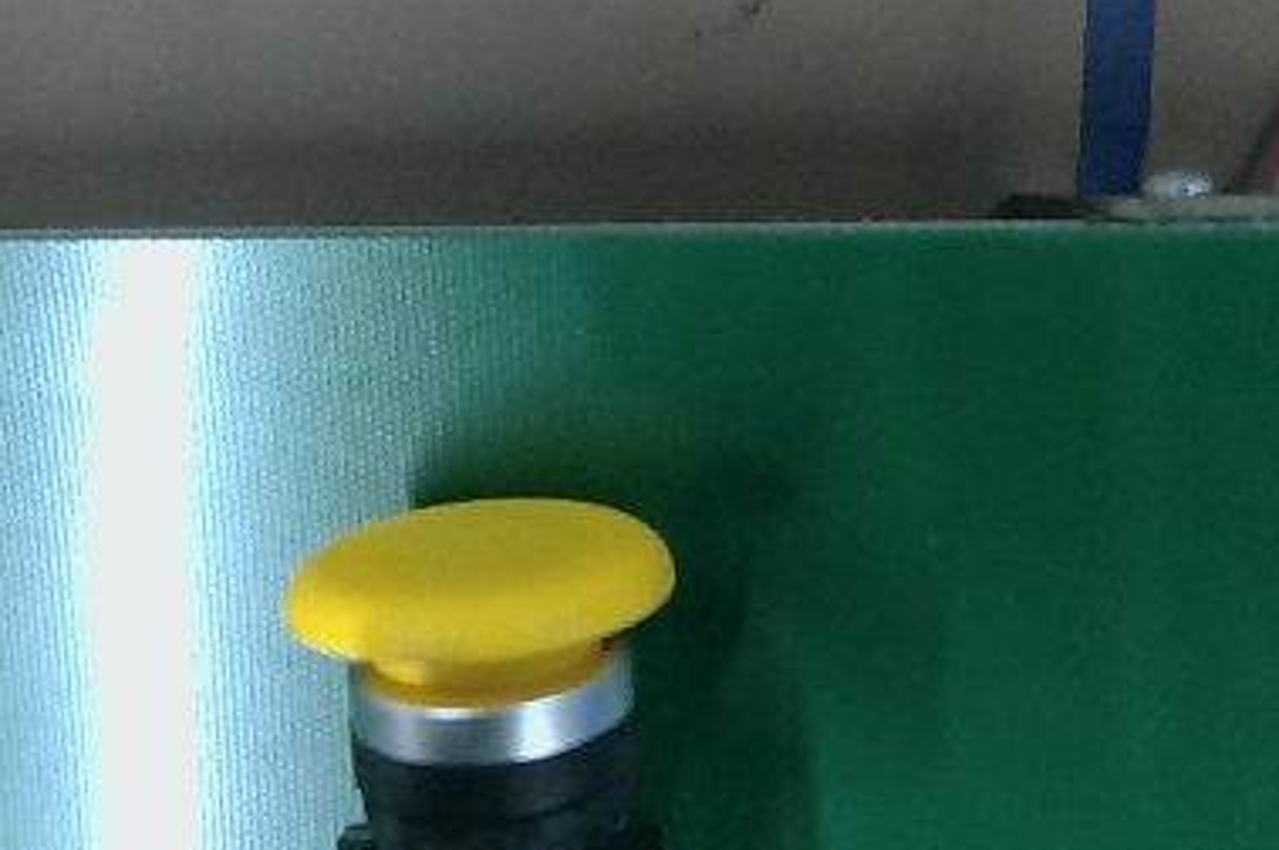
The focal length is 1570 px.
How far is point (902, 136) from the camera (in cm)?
23.9
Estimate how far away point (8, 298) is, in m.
0.178
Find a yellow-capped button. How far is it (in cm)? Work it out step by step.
Position in the image: (467, 598)
Endpoints: (288, 602), (663, 602)
Apparent span = 663 − 288 = 375 px
Actual span ≈ 3.7 cm
Distance = focal length × actual span ÷ apparent span = 1570 × 3.7 ÷ 375 = 15.5 cm
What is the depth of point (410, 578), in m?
0.155
